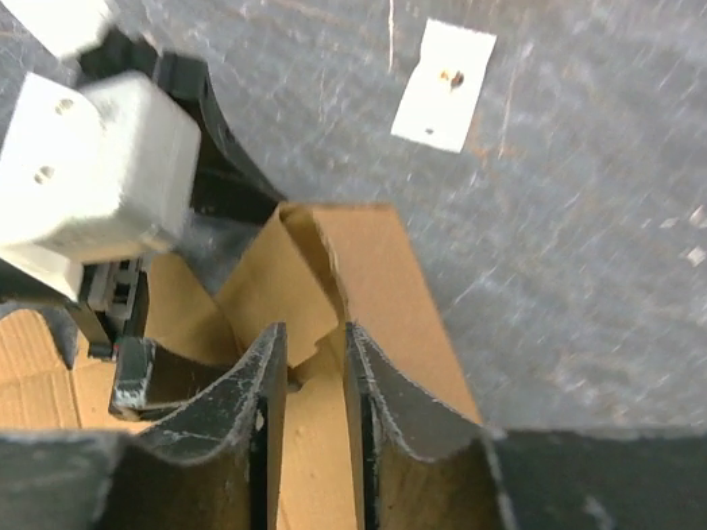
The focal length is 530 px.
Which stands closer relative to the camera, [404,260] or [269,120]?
[404,260]

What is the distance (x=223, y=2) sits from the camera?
356mm

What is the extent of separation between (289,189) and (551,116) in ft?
0.551

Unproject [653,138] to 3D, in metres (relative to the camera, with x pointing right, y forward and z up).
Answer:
(0.182, 0.330, 0.077)

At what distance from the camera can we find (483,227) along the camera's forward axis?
311 mm

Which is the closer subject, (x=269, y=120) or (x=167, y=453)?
(x=167, y=453)

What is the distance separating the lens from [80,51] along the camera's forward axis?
0.135m

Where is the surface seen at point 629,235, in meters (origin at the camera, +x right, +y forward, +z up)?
(0.158, 0.311, 0.017)

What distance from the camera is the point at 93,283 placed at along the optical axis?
0.172 m

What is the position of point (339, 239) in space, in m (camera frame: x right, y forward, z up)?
(-0.005, 0.194, 0.009)

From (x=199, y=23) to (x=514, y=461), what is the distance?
375 mm

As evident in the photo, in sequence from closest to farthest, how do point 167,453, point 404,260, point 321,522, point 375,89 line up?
point 167,453, point 404,260, point 321,522, point 375,89

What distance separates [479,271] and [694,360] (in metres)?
0.122

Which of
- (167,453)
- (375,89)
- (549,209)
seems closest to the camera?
(167,453)

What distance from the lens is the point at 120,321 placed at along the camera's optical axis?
0.214 m

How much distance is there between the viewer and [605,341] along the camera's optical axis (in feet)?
0.958

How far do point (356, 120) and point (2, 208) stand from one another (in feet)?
0.768

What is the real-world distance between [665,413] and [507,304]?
0.317 ft

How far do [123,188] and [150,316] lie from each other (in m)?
0.181

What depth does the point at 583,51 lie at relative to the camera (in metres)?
0.348

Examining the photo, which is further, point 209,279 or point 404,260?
point 209,279

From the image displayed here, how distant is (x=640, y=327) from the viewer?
0.295m

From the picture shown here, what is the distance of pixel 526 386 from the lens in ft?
0.932
